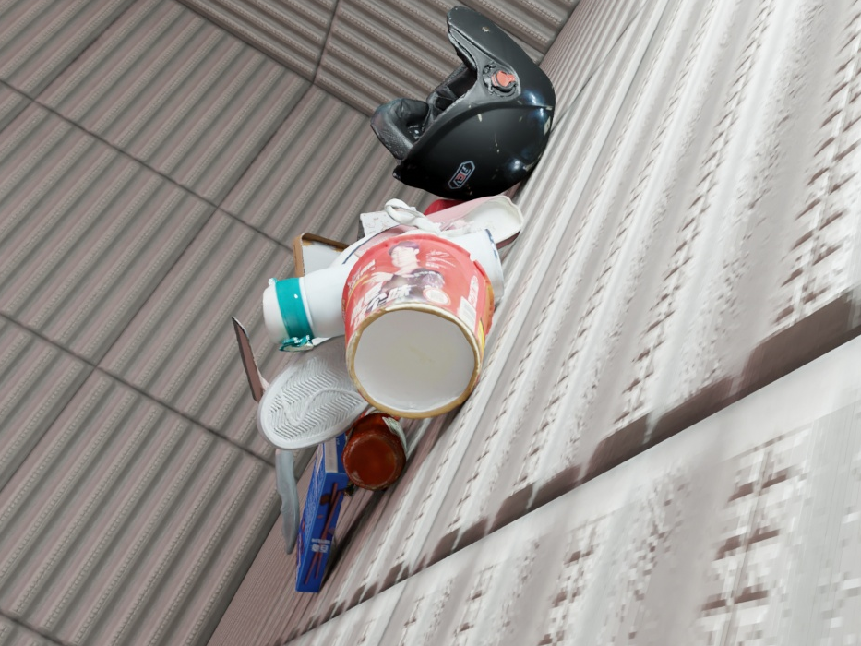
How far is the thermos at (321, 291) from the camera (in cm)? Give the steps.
Edge pixels: (264, 319), (500, 261)
Physical size parallel to the image plane ≈ 22.9 cm
Size in pixels = √((500 - 264)² + (319 - 261)²) = 243 px
Focal length ≈ 850 px
Depth = focal length · physical size / size in pixels = 850 · 22.9 / 243 = 80.1 cm
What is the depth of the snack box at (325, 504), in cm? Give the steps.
Edge pixels: (340, 435), (304, 593)
Physical size parallel to the image plane ≈ 17.0 cm
Size in pixels = √((340 - 304)² + (593 - 435)²) = 162 px
Depth = focal length · physical size / size in pixels = 850 · 17.0 / 162 = 89.2 cm
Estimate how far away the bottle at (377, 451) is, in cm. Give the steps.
Edge pixels: (373, 412), (373, 490)
Physical size parallel to the image plane ≈ 8.2 cm
Size in pixels = 490 - 412 = 78 px
Depth = focal length · physical size / size in pixels = 850 · 8.2 / 78 = 89.4 cm
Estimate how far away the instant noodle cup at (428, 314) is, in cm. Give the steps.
Edge pixels: (418, 232), (418, 418)
Physical size parallel to the image plane ≈ 15.7 cm
Size in pixels = 418 - 232 = 186 px
Depth = focal length · physical size / size in pixels = 850 · 15.7 / 186 = 71.7 cm
